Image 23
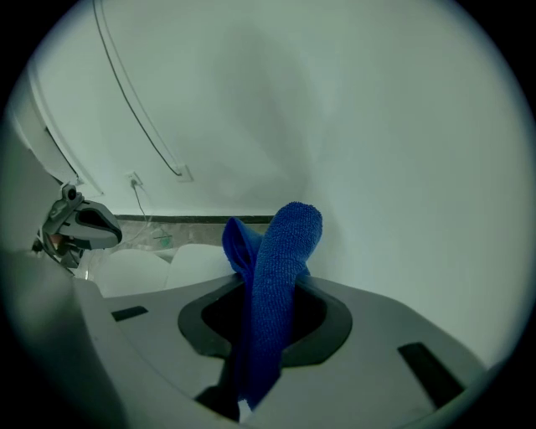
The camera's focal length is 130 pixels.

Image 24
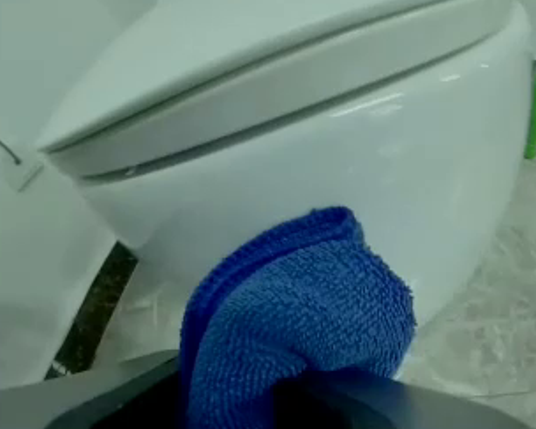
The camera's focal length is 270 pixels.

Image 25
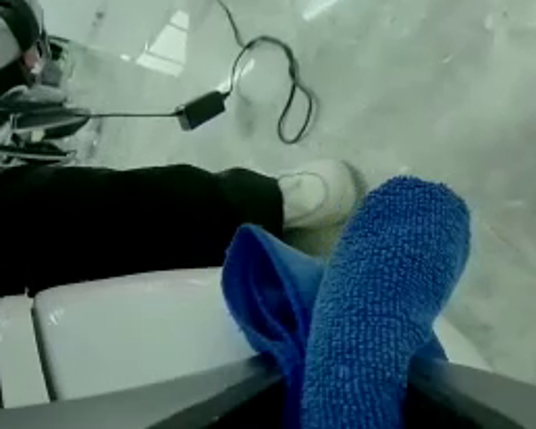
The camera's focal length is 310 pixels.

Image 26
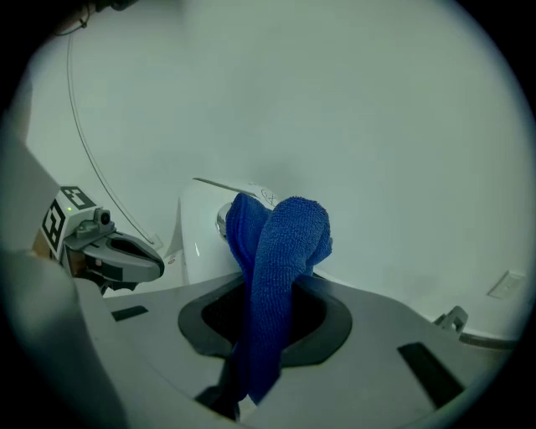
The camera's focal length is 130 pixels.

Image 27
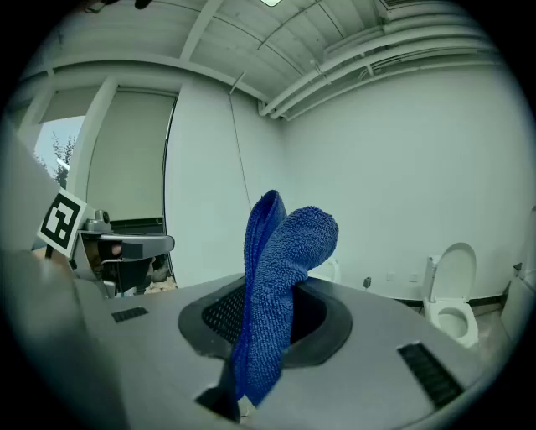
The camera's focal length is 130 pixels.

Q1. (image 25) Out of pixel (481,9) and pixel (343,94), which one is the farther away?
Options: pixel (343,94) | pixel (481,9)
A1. pixel (343,94)

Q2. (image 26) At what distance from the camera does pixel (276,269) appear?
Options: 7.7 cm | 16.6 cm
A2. 7.7 cm

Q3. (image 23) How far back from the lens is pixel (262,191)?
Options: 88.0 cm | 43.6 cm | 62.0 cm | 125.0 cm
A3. 62.0 cm

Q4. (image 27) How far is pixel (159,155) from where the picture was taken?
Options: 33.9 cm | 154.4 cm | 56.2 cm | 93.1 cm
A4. 93.1 cm

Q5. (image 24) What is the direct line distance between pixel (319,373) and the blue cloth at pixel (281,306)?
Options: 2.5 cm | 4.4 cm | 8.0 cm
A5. 2.5 cm

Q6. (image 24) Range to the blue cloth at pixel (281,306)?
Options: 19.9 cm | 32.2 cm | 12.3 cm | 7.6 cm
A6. 7.6 cm

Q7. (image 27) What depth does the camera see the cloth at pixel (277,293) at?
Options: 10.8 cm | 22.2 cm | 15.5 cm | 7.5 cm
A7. 7.5 cm

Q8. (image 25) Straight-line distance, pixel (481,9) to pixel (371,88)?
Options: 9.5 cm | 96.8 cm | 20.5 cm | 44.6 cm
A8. 20.5 cm

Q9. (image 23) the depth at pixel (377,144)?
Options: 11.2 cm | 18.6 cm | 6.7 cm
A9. 18.6 cm

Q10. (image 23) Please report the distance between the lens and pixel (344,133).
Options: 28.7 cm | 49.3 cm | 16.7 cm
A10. 28.7 cm

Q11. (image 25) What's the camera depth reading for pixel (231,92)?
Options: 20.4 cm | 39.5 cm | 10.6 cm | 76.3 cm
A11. 76.3 cm

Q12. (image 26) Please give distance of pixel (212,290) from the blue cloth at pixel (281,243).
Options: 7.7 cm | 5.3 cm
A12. 5.3 cm

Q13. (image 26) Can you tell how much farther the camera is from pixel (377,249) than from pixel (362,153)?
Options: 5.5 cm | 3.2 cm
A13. 5.5 cm

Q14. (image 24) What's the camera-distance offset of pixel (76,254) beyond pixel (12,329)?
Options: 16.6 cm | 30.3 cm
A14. 16.6 cm

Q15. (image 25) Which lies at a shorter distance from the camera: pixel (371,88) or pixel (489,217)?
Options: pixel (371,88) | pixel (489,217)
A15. pixel (489,217)

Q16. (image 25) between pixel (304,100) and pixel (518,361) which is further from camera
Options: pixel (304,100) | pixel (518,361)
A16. pixel (304,100)

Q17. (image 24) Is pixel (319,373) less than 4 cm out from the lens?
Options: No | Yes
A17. No

